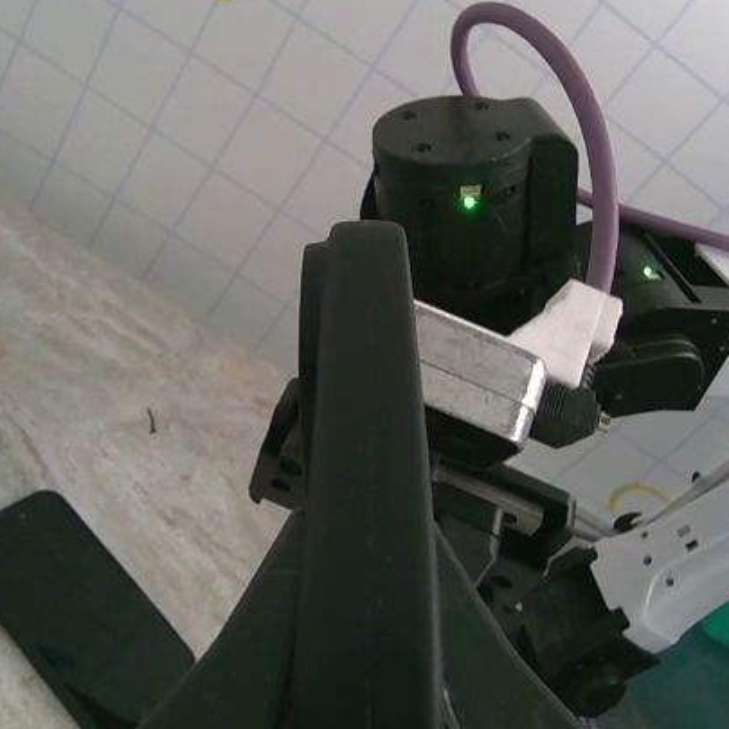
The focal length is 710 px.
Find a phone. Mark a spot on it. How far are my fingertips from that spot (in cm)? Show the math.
Where the fingertips would meet: at (358, 543), depth: about 9.6 cm
Phone: at (96, 639), depth: about 39.8 cm
Forward = object depth - fingertip depth = 39.8 - 9.6 = 30.2 cm
Right of the fingertips: about -14.5 cm
Down from the fingertips: about 16.0 cm
Straight-line distance = sqrt(forward^2 + right^2 + down^2) = sqrt(30.2^2 + (-14.5)^2 + 16.0^2) = 37.1 cm
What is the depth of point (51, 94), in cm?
68.1
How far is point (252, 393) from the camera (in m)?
0.658
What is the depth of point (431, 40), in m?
0.626
